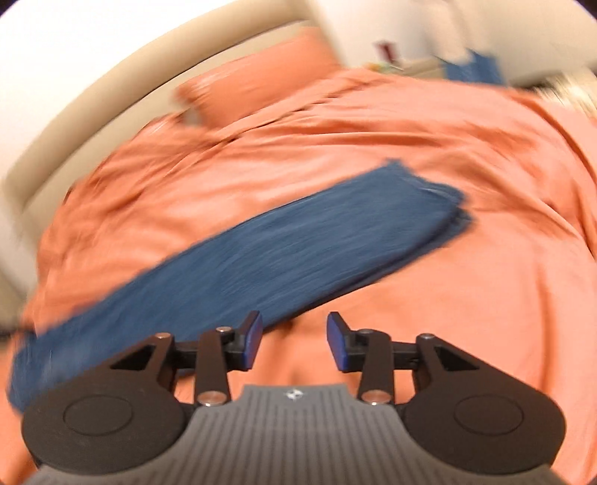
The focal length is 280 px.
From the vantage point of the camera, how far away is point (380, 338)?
89 millimetres

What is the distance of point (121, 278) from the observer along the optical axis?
0.477 meters

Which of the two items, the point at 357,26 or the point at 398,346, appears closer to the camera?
the point at 398,346

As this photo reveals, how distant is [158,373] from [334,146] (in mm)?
484

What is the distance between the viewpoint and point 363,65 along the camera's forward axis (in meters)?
1.286

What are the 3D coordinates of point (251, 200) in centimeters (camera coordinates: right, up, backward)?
(-7.5, 8.6, -45.9)

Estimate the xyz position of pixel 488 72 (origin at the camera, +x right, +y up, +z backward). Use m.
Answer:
(1.196, 1.108, -1.135)

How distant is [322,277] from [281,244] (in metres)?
0.087

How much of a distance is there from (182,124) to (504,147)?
119.3 cm

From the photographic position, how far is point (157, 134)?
88.6 cm

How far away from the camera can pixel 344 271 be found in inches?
10.51

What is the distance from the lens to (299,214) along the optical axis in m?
0.376

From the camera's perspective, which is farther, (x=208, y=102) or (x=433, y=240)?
(x=208, y=102)

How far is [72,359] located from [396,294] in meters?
0.530

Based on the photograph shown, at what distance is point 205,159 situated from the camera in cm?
78.9

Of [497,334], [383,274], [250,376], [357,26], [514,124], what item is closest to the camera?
[497,334]

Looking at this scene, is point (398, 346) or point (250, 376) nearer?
point (398, 346)

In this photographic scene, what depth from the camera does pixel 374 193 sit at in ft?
1.136

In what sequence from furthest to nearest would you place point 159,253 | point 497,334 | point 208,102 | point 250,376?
point 208,102 > point 159,253 > point 250,376 > point 497,334

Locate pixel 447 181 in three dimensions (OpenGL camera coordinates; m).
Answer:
(0.190, 0.087, -0.303)

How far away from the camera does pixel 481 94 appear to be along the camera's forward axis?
1.502 ft

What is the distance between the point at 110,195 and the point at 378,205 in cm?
94.5

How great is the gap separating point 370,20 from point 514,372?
1.811m
